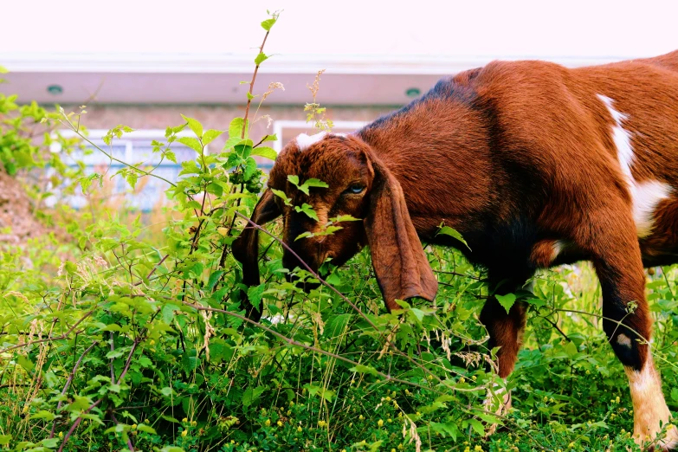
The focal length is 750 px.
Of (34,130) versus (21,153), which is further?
(34,130)

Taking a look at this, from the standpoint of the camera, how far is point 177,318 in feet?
9.02

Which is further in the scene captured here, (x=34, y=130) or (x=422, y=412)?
(x=34, y=130)

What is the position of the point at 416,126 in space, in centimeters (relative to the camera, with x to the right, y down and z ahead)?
(35, -45, 338)

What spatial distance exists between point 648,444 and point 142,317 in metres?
2.01

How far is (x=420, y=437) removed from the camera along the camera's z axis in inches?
115

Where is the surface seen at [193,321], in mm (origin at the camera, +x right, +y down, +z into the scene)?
(-583, 383, 3008)

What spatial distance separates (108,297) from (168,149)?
0.82m

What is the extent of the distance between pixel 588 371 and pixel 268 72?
821 cm

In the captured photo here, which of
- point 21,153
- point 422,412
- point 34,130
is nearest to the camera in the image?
point 422,412

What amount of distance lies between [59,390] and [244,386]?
2.34ft

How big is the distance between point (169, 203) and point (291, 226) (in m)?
6.09

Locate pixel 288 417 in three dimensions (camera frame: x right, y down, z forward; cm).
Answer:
(-20, 76, 297)

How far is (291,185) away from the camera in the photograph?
294 centimetres

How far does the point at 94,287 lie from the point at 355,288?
1084 mm

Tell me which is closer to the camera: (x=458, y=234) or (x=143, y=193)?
(x=458, y=234)

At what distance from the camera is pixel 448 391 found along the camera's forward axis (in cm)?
283

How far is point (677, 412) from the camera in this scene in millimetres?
3357

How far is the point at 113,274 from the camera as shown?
123 inches

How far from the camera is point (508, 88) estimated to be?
11.0ft

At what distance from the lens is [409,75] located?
1114 cm

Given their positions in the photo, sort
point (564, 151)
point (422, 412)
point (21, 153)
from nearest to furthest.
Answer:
point (422, 412), point (564, 151), point (21, 153)

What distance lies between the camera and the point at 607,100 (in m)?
3.63
